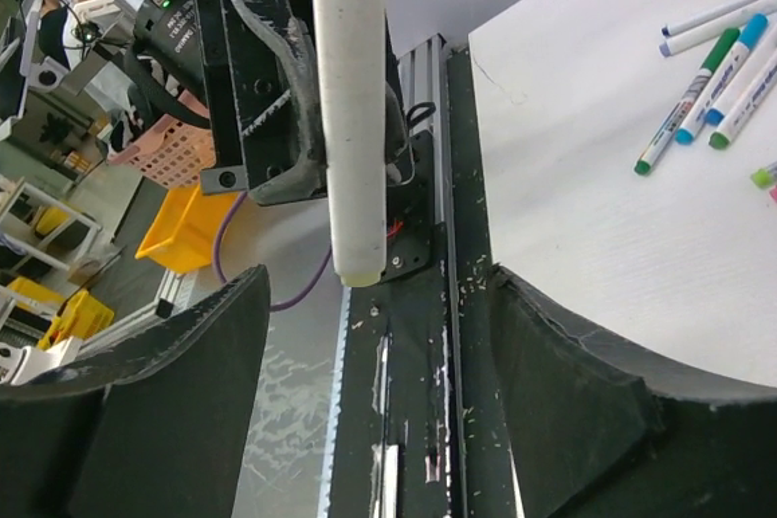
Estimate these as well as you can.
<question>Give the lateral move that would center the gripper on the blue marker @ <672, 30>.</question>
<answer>258 mm right or so.</answer>
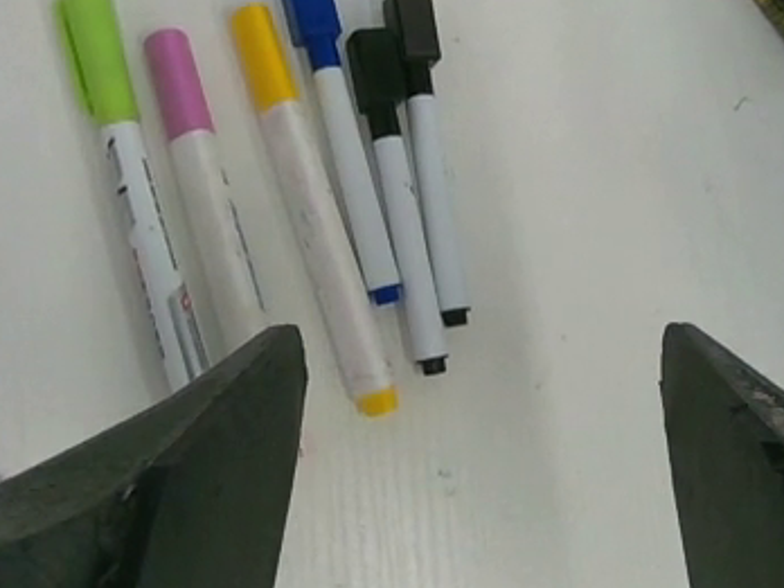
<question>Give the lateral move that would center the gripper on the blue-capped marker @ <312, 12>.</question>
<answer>50 mm left or so.</answer>
